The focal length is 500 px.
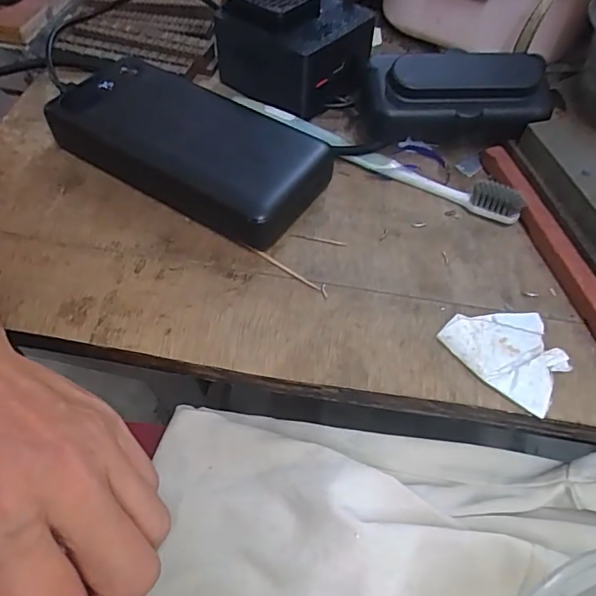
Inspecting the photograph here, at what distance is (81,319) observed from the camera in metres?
0.233

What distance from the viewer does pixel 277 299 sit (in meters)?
0.242

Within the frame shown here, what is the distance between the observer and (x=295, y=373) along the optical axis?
0.719 ft

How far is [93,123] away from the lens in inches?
10.87

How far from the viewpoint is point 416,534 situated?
0.191 meters

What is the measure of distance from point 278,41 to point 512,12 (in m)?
0.151

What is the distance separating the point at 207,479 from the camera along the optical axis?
0.221m

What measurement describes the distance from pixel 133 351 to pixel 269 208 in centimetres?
9.4

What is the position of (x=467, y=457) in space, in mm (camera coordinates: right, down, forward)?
(80, 75, 238)

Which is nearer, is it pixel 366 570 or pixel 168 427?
pixel 366 570

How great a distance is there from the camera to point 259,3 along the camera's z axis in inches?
11.33

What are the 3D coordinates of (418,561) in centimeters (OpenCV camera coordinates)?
(4.5, 9.8, 18.8)

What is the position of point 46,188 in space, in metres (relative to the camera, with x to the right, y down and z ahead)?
(-0.139, -0.061, 0.278)

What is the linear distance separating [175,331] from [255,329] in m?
0.037

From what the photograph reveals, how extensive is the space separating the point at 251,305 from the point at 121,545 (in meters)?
0.115

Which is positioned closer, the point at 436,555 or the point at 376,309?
the point at 436,555

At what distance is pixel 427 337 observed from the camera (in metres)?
0.233

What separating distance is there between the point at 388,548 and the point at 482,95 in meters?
0.231

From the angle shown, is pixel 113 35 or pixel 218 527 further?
pixel 113 35

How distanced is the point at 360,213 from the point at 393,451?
126mm

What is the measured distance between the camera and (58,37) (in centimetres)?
34.6

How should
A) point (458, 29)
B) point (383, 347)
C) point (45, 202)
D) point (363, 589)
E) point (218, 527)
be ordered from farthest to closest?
point (458, 29) > point (45, 202) > point (383, 347) > point (218, 527) > point (363, 589)

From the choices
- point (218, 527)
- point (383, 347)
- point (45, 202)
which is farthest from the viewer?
point (45, 202)
